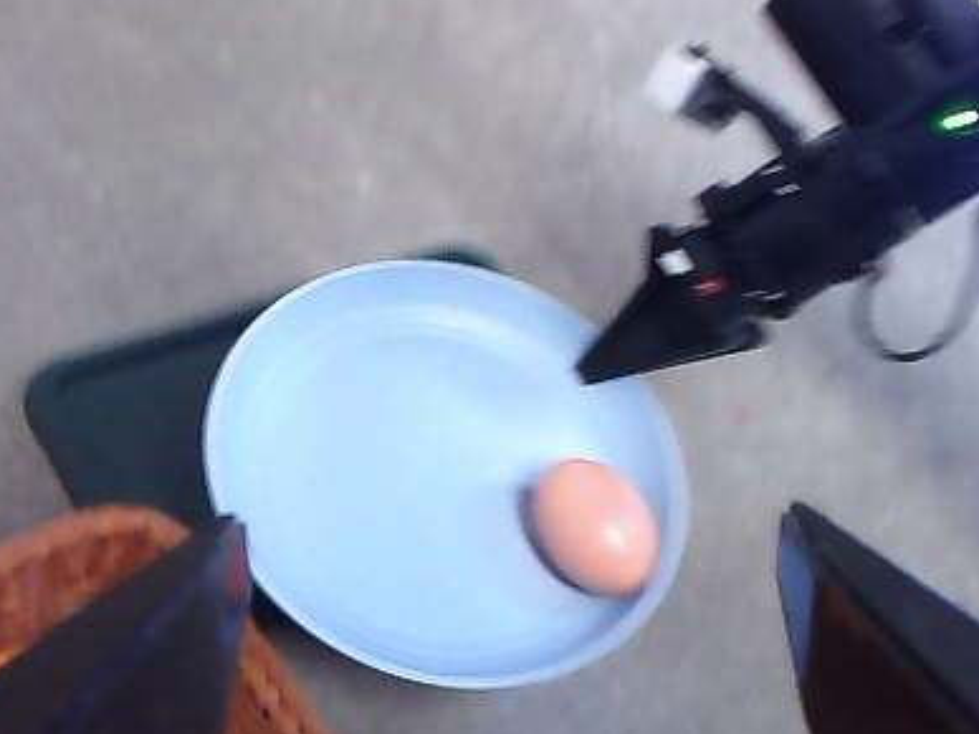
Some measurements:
narrower than 30 centimetres, the plate seen at (388,413)? Reply YES or NO.
Answer: YES.
will need to grip the egg seen at (595,530), how wide is it
Use a full sentence.
Answer: Width-wise, the egg seen at (595,530) comes in at 5.6 centimetres.
How far would I have to move to get from the plate seen at (388,413) to the egg seen at (595,530) in a straight line? Use a full sentence.
Answer: Measured point to point, the plate seen at (388,413) and the egg seen at (595,530) are 11.9 centimetres apart.
Find the distance between the egg seen at (595,530) and the camera. Use a full sentence.
Answer: The depth of the egg seen at (595,530) is 50.8 centimetres.
